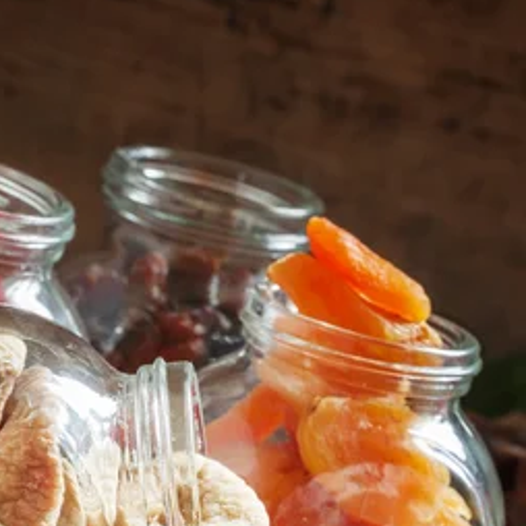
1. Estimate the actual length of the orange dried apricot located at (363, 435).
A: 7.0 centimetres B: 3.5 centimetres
B
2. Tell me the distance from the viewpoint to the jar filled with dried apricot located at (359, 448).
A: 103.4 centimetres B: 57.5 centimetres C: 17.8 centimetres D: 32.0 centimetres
B
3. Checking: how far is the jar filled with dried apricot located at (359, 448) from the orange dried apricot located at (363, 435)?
0.3 centimetres.
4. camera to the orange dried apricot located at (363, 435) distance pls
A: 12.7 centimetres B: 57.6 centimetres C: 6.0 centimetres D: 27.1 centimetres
B
